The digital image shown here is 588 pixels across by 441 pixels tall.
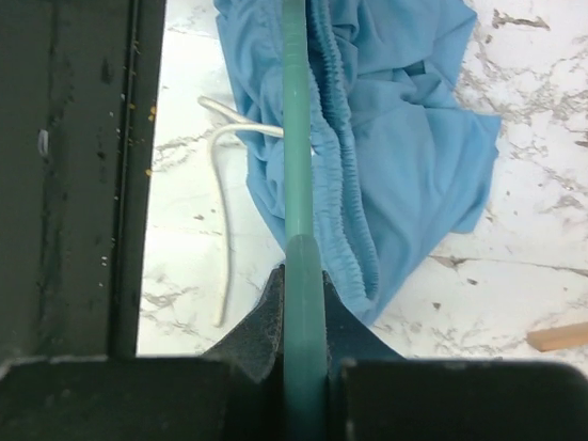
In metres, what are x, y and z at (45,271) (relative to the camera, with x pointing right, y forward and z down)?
(-0.227, 0.386, 0.047)

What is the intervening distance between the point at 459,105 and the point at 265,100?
19.4cm

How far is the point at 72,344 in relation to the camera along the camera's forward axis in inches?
15.72

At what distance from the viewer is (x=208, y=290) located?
40.8 cm

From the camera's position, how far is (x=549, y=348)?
1.417 feet

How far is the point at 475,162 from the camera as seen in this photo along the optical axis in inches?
15.30

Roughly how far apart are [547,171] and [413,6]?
8.83 inches

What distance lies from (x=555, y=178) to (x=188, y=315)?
40.4 cm

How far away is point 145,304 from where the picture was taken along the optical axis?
0.404m

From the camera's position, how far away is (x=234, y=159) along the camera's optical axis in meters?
0.393

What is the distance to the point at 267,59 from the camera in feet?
1.149

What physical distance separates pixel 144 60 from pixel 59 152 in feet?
0.364

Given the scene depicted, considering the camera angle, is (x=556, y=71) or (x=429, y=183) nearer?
(x=429, y=183)

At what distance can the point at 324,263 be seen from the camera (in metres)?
0.336

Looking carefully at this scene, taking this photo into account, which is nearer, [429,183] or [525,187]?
[429,183]

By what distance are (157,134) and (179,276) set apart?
0.134 meters

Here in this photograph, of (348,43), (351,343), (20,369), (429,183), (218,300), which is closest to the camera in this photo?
(20,369)

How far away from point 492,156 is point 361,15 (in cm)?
18.2

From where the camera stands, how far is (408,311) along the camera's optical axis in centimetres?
43.3

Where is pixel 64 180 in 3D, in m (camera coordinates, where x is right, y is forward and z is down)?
(-0.205, 0.378, -0.035)

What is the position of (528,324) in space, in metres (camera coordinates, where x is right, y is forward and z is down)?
(0.260, 0.450, 0.115)

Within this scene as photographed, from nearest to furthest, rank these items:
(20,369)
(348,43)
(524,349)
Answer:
1. (20,369)
2. (348,43)
3. (524,349)

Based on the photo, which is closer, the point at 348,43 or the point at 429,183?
the point at 348,43
